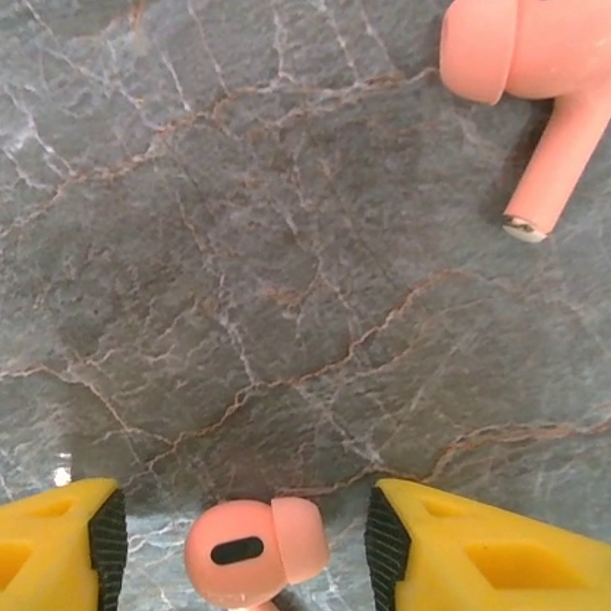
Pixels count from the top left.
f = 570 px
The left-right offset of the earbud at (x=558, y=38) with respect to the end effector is 1.3 in to the right.
